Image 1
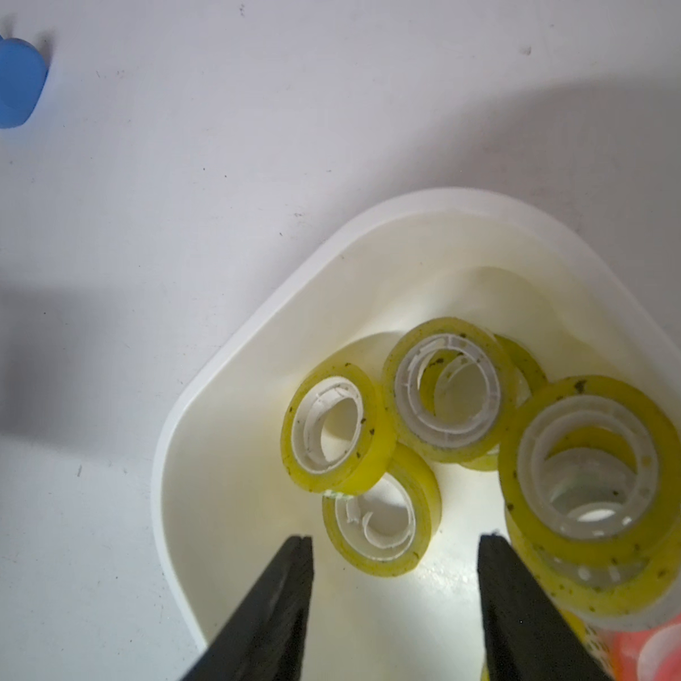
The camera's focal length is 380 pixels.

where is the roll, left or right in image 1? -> right
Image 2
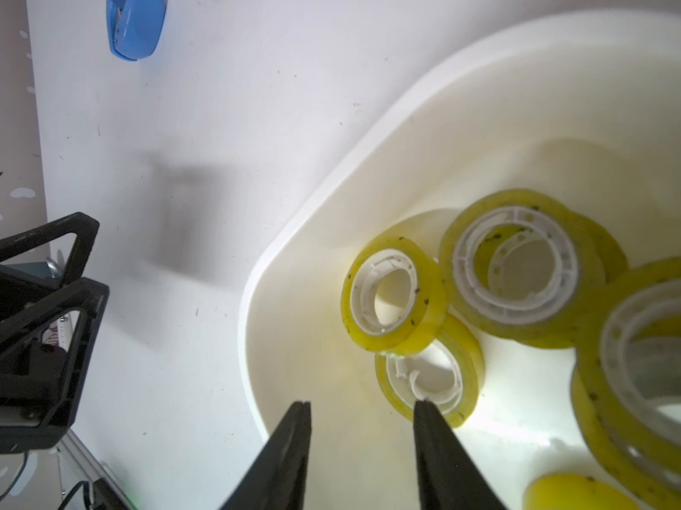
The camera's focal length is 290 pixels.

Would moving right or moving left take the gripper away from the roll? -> left
